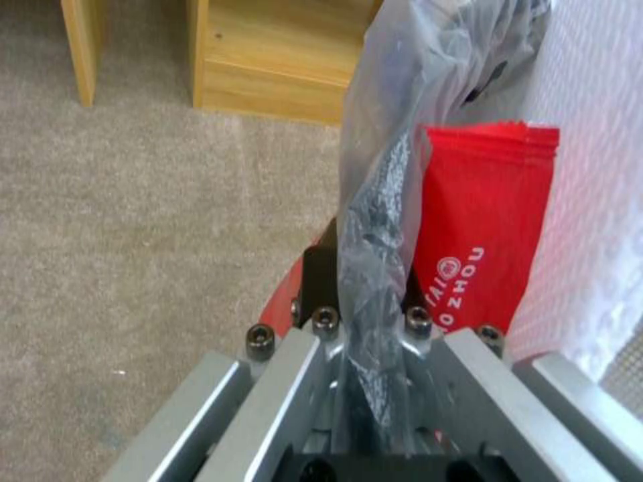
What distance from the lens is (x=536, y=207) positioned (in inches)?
4.66

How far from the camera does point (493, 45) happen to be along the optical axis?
136 millimetres

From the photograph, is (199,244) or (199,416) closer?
(199,416)

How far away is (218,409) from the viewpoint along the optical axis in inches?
2.87

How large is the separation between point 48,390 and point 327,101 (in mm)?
638

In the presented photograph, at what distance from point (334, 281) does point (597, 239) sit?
0.253 feet

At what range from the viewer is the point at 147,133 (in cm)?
61.0

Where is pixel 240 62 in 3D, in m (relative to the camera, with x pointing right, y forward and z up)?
(-0.162, 0.653, 0.267)

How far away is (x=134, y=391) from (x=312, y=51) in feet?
2.098

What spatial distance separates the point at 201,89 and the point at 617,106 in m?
0.682

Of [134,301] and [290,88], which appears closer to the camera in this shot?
[134,301]

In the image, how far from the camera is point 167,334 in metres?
0.467

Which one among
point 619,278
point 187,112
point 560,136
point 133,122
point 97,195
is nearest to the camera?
point 619,278

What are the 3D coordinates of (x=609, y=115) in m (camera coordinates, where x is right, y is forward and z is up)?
(0.085, 0.096, 0.028)

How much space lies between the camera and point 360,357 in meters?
0.090

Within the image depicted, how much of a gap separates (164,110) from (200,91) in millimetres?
77

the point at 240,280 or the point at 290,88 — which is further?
the point at 290,88

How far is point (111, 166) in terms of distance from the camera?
55.3 cm

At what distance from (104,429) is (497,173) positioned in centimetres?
46.8

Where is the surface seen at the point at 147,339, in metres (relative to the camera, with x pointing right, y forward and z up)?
(-0.243, 0.455, -0.104)

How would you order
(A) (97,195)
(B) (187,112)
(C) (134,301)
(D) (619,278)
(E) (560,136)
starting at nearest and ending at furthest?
(D) (619,278)
(E) (560,136)
(C) (134,301)
(A) (97,195)
(B) (187,112)

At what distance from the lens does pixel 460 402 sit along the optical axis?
0.077m

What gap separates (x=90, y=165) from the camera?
0.541 m
